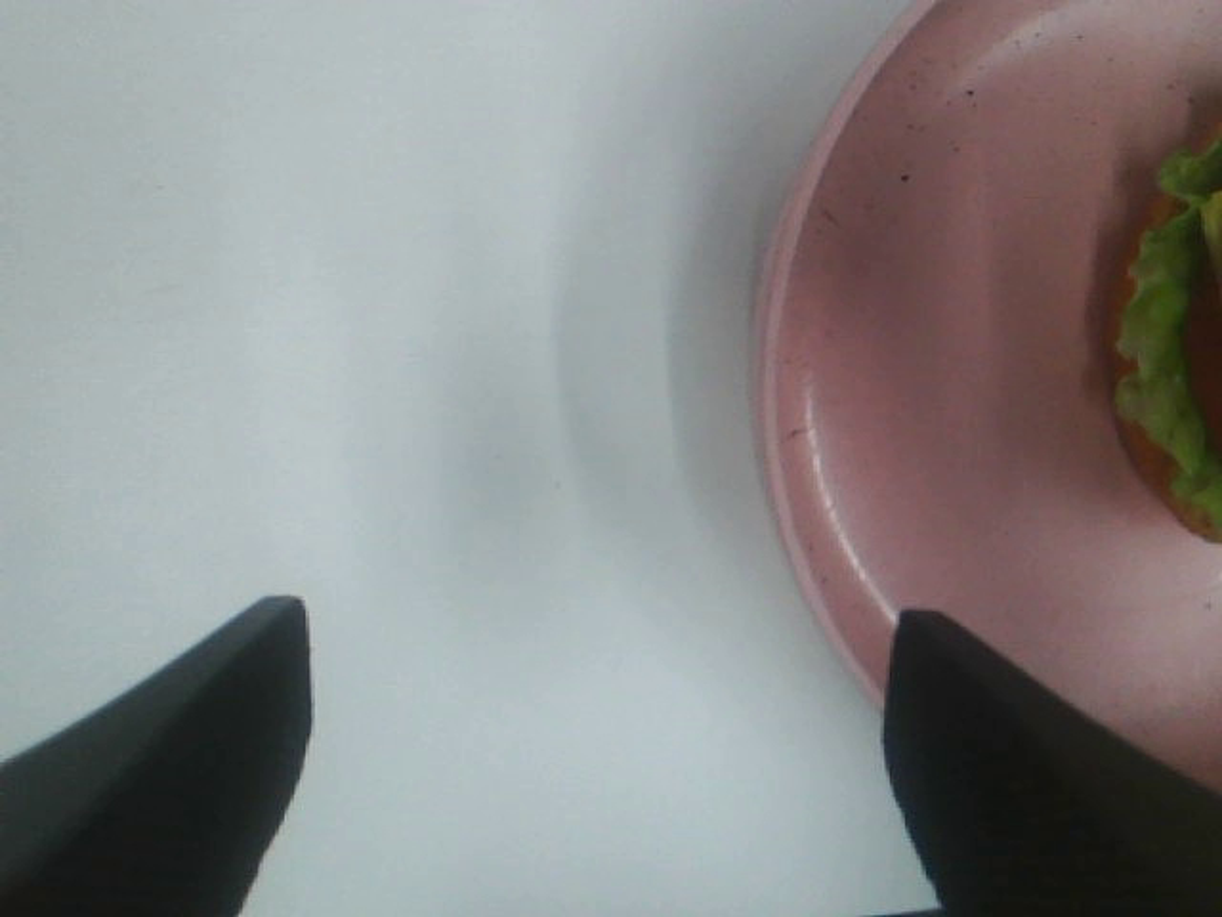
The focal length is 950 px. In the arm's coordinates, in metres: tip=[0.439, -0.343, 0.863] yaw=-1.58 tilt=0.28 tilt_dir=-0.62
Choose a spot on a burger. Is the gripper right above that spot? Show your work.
Burger: pixel (1165, 333)
Where the gripper would land: (548, 532)
Error right in the image ~ 0.131 m
Error up in the image ~ 0.046 m
Image right, in the arm's axes = (cos(yaw), sin(yaw)) = (cos(-1.58), sin(-1.58)) = (-0.009, -1.000)
Image up, in the arm's axes = (-sin(yaw), cos(yaw)) = (1.000, -0.009)
Move = error right * image right + error up * image up = 0.131 * (-0.009, -1.000) + 0.046 * (1.000, -0.009) = (0.045, -0.131) m
Target = tip + move = (0.439, -0.343) + (0.045, -0.131) = (0.484, -0.474) m
Length of the move = sqrt(0.045**2 + (-0.131)**2) = 0.139 m
Lined up (within 0.02 m)? 0.139 >= 0.02, so no
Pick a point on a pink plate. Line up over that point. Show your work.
Pink plate: pixel (951, 476)
Where the gripper would land: (548, 532)
Error right in the image ~ 0.094 m
Error up in the image ~ 0.012 m
Image right, in the arm's axes = (cos(yaw), sin(yaw)) = (cos(-1.58), sin(-1.58)) = (-0.009, -1.000)
Image up, in the arm's axes = (-sin(yaw), cos(yaw)) = (1.000, -0.009)
Move = error right * image right + error up * image up = 0.094 * (-0.009, -1.000) + 0.012 * (1.000, -0.009) = (0.011, -0.094) m
Target = tip + move = (0.439, -0.343) + (0.011, -0.094) = (0.450, -0.437) m
Length of the move = sqrt(0.011**2 + (-0.094)**2) = 0.095 m
Lined up before moving (within 0.02 m)? 0.095 >= 0.02, so no
